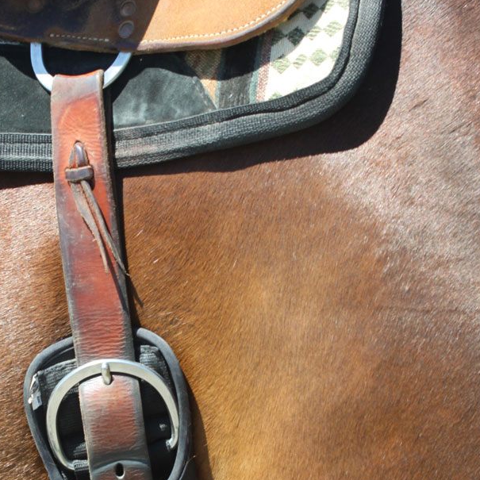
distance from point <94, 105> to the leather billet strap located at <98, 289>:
5 inches.
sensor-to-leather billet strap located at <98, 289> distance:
32 inches.
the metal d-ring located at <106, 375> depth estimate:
32 inches.
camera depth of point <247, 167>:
32 inches.
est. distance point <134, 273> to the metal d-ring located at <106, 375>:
3 inches.
